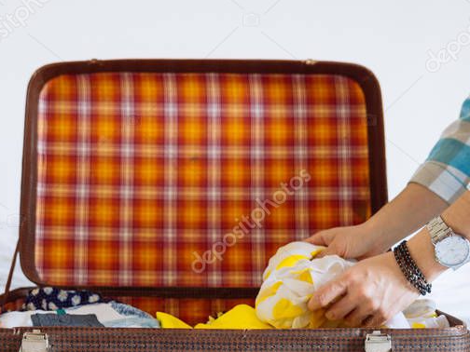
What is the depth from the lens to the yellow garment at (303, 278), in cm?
113.0
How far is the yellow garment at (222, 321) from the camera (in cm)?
121.9
